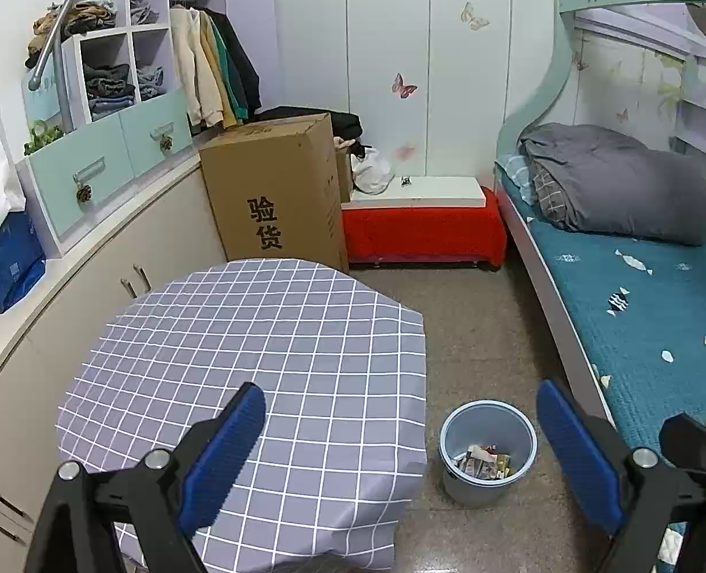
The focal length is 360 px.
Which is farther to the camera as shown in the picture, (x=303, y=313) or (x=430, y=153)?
(x=430, y=153)

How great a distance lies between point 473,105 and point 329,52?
77.4 cm

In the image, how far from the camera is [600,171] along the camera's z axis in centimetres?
107.3

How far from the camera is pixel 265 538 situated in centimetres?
28.3

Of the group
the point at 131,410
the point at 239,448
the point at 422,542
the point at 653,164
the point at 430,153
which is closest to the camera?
the point at 239,448

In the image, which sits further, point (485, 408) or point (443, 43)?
point (443, 43)

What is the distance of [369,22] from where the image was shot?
1.368 metres

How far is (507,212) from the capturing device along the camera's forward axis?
156.9 cm

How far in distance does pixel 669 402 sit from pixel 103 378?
3.787 feet

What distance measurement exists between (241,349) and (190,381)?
92mm

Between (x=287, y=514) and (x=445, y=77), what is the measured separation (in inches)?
70.88

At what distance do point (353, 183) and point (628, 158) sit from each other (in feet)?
4.223

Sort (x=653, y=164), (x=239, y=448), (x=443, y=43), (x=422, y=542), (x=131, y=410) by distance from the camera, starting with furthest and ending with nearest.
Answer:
1. (x=443, y=43)
2. (x=653, y=164)
3. (x=422, y=542)
4. (x=131, y=410)
5. (x=239, y=448)

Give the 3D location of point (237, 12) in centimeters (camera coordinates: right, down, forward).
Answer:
(-62.2, -132.8, 130.0)

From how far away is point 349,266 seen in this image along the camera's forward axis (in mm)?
1893

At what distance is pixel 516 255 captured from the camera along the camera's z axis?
181.5 centimetres

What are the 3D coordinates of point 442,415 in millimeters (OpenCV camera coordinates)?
(294, 442, 1129)

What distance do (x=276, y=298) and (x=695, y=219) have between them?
5.258ft

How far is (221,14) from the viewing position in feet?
4.035

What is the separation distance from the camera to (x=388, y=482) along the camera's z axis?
328 millimetres

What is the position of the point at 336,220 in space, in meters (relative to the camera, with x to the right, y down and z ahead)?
(-0.072, -0.271, 1.464)

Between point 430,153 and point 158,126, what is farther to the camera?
point 430,153

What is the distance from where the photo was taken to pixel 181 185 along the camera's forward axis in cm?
111.6
